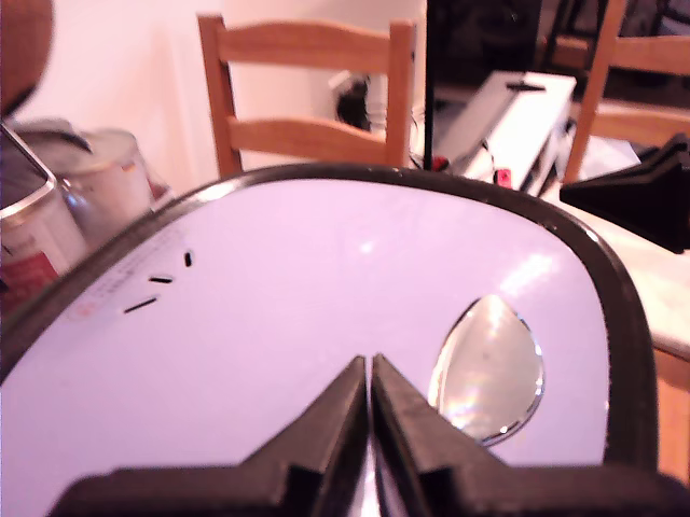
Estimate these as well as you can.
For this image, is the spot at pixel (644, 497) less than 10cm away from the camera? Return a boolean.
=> True
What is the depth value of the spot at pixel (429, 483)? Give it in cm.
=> Approx. 6.8cm.
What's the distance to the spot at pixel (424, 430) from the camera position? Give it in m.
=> Approx. 0.089m.
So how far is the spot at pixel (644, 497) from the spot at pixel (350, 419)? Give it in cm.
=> Approx. 5.6cm.
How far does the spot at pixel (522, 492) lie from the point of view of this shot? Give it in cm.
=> Approx. 5.3cm.
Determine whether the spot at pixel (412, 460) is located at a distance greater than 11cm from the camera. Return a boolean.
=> False
